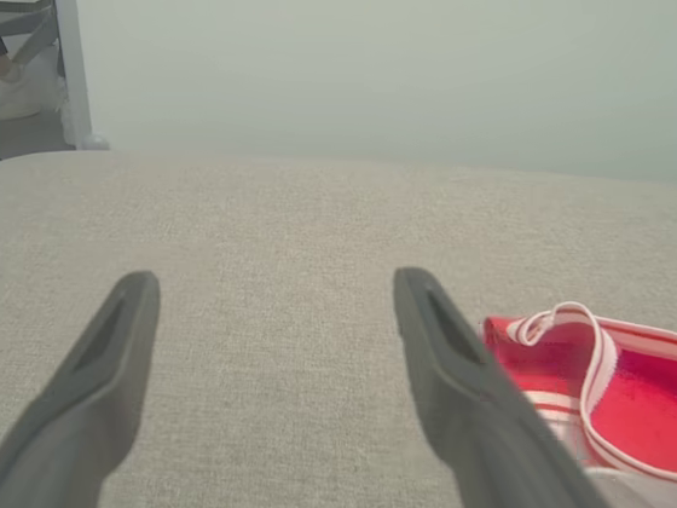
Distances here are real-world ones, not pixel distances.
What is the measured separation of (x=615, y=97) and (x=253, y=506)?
29.91 inches

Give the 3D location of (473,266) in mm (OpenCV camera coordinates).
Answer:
(84, 8, 380)

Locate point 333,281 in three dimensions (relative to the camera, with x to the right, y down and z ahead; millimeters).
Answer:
(-3, 16, 356)

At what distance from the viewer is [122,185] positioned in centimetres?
44.4

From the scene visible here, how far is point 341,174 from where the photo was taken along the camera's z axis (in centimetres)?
49.7

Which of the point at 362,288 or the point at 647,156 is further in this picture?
the point at 647,156

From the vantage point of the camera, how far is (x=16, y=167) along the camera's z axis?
46.2 centimetres

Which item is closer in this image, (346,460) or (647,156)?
(346,460)

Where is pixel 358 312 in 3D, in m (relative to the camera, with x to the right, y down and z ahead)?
(0.011, 0.033, 0.334)

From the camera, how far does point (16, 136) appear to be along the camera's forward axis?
5.177 feet

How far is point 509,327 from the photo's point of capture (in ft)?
0.959

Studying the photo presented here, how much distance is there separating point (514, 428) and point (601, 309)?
0.305m

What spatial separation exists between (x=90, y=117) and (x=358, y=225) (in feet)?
1.884

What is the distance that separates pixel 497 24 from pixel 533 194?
0.363 meters

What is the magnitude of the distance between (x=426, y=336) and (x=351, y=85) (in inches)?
29.31

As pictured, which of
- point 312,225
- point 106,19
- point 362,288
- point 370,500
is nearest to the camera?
point 370,500

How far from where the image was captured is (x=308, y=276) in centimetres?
35.8

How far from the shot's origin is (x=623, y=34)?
2.505 feet

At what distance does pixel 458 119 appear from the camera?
82.0cm

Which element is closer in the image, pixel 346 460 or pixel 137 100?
pixel 346 460

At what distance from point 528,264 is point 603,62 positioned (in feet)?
1.698

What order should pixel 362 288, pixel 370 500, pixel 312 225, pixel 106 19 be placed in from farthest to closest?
pixel 106 19 > pixel 312 225 > pixel 362 288 > pixel 370 500

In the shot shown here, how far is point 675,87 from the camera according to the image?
0.798m
